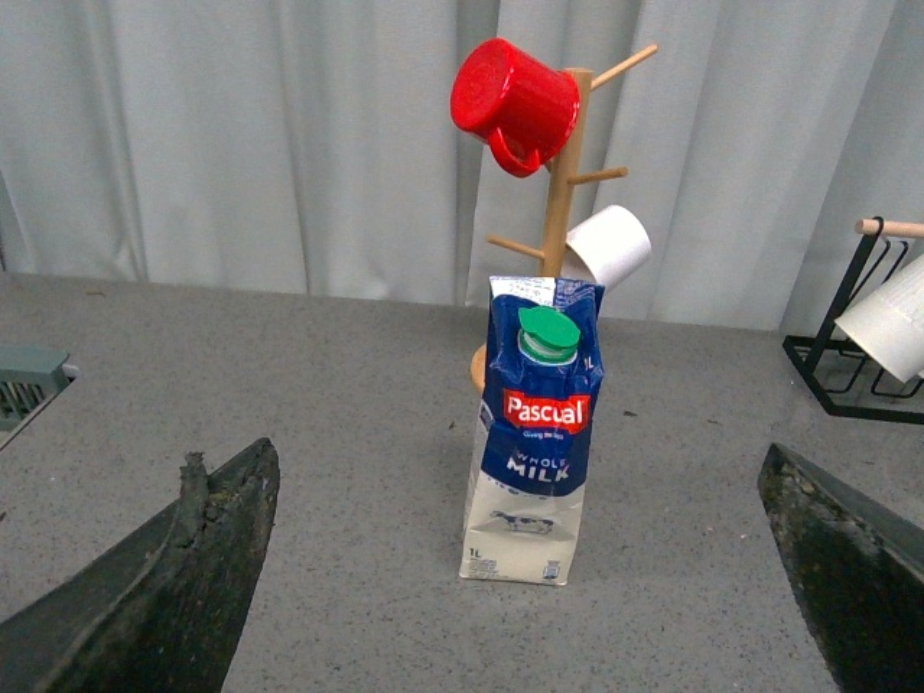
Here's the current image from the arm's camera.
Question: Pushed sideways the short way to the frame's border, which border does the cup hit, left or right?
Answer: right

Question: To look directly at the cup, should a person sharing the camera's viewpoint turn right or left?
Answer: right

